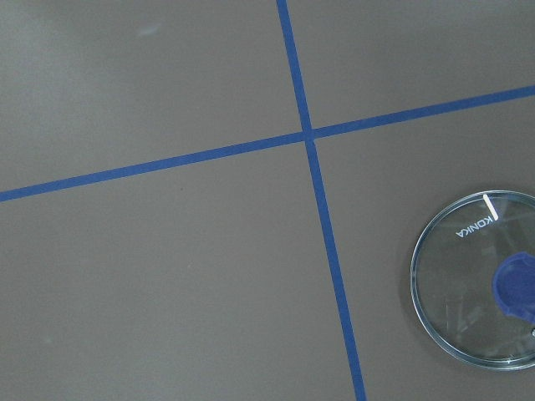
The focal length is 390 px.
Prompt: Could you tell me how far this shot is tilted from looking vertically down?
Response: 3°

